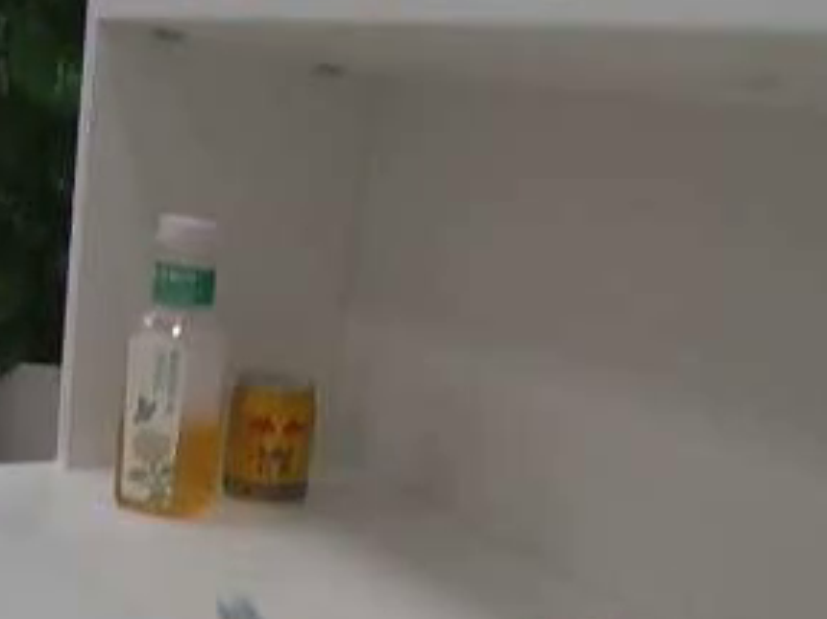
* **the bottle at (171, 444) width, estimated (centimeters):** 6.2
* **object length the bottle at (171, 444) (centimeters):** 20.2
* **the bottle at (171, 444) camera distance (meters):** 0.769
